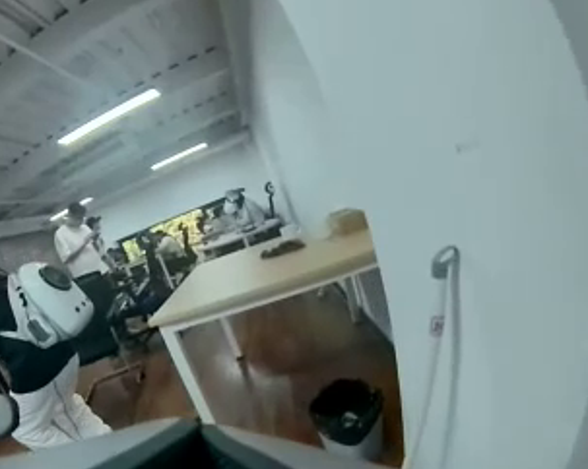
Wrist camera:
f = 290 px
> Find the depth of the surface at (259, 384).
Roughly 5.4 feet.
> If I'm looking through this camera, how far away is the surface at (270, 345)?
That's 6.9 feet.
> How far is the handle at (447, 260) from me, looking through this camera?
Maybe 1.3 feet.
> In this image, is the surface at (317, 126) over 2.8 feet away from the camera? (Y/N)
Y
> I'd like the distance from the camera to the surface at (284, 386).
5.2 feet or so.
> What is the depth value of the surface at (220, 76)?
Around 11.6 feet.
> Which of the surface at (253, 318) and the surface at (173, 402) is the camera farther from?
The surface at (253, 318) sits farther back.
